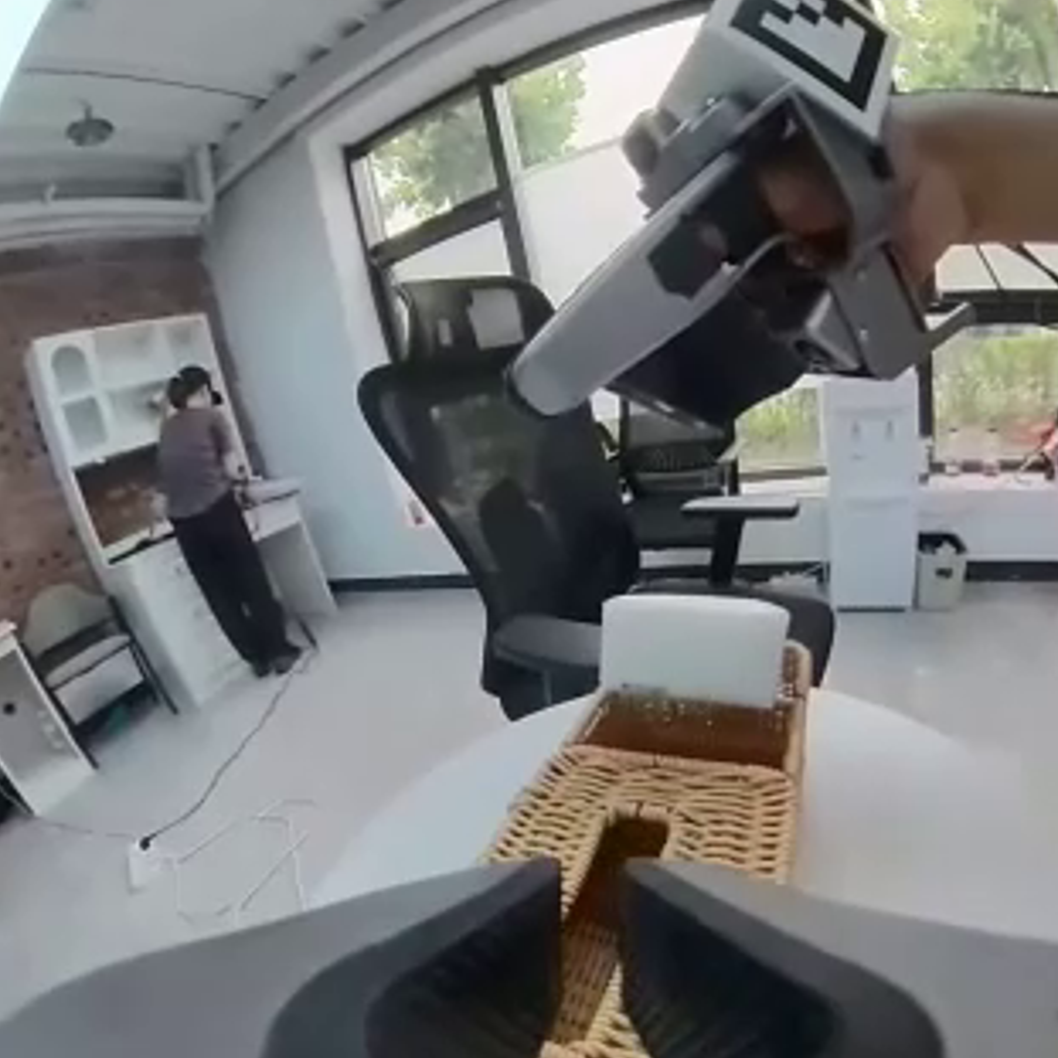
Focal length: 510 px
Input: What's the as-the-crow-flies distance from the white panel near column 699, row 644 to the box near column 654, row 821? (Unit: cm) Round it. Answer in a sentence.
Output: The distance from the white panel near column 699, row 644 to the box near column 654, row 821 is 10 cm.
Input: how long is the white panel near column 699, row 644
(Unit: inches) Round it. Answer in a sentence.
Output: The overall length of the white panel near column 699, row 644 works out to 4 in.
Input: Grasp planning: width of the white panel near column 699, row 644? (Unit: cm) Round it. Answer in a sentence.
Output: For the white panel near column 699, row 644, the width is 6 cm.
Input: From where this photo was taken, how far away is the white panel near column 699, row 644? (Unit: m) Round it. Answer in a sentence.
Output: The white panel near column 699, row 644 is at a depth of 0.28 m.
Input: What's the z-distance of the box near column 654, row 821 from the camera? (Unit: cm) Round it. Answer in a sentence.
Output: The range from the camera to the box near column 654, row 821 is 22 cm.
